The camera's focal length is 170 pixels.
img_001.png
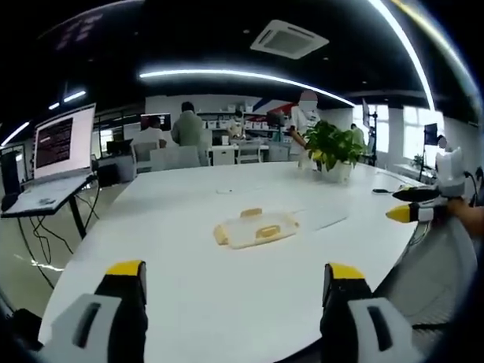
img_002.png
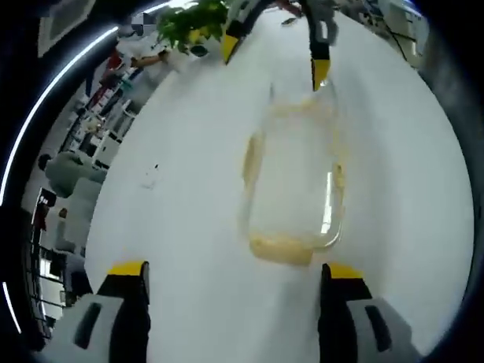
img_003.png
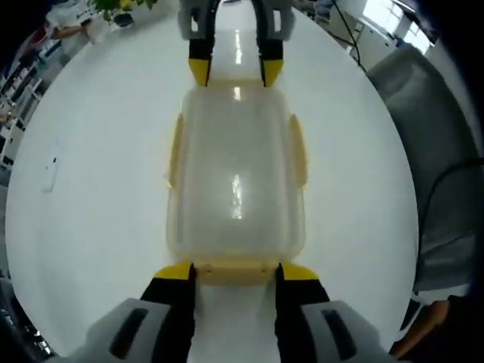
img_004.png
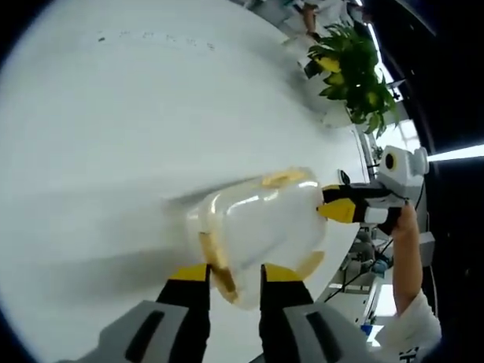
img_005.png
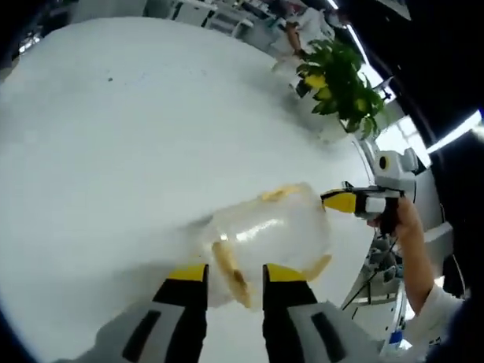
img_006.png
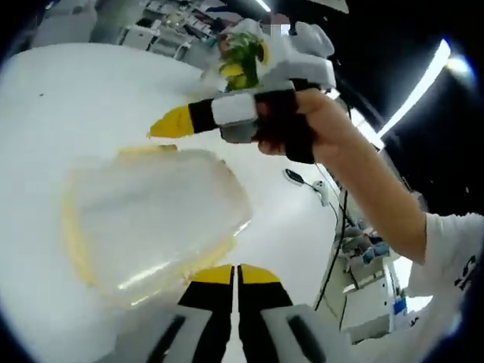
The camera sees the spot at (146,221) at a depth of 0.17 m.
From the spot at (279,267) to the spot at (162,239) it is 0.20 m.
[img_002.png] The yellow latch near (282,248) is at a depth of 0.15 m.
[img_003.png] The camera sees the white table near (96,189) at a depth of 0.13 m.
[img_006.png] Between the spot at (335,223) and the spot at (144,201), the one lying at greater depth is the spot at (335,223).
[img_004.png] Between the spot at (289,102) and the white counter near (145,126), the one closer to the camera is the white counter near (145,126).
